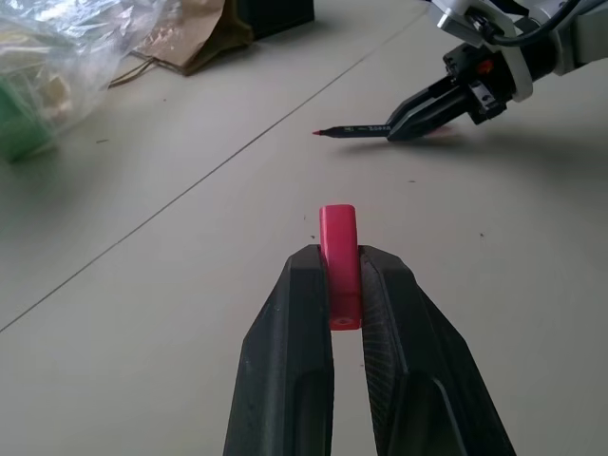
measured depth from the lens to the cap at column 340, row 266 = 93 millimetres
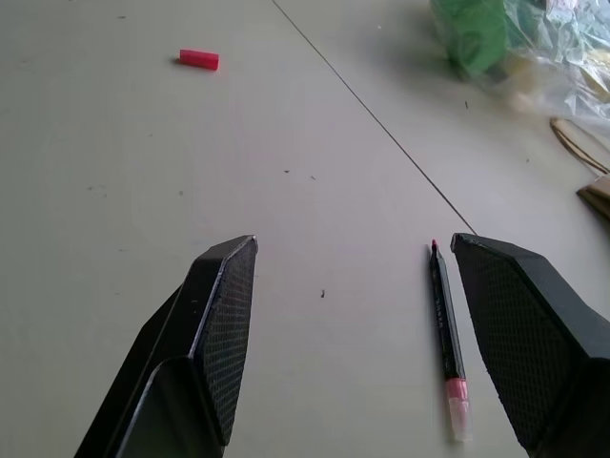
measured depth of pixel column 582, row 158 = 429 millimetres
